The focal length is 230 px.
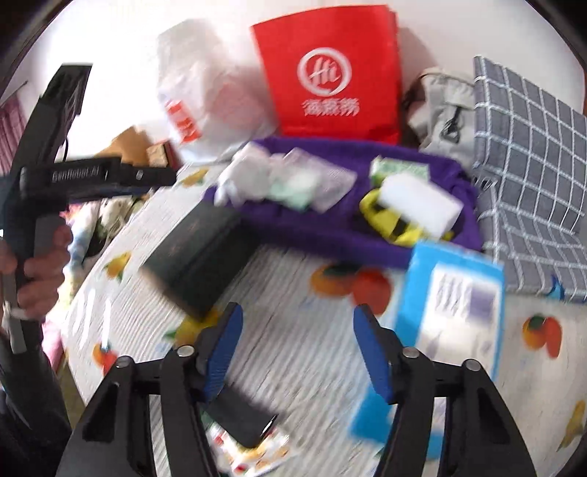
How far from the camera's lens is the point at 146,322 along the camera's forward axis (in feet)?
0.759

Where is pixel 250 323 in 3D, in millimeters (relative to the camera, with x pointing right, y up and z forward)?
(-48, -73, 215)

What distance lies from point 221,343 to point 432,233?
200mm

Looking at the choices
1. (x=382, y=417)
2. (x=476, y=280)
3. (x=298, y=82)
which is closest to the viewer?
(x=382, y=417)

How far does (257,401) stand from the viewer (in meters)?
0.163

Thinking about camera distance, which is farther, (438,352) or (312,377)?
(312,377)

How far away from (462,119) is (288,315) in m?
0.369

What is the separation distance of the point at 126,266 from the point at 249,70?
503 mm

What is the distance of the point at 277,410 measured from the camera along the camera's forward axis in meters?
0.155

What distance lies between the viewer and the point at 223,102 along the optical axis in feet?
1.092

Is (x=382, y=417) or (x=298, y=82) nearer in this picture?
(x=382, y=417)

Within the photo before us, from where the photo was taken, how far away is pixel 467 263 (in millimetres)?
142

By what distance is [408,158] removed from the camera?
0.304m

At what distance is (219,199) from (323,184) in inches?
5.50

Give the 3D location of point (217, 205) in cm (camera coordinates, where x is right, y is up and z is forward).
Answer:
(-9.2, 5.0, 24.1)

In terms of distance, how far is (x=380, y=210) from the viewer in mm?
247

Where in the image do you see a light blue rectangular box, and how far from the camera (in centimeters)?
(448, 316), 12.3 centimeters

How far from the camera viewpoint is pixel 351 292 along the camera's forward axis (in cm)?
21.6
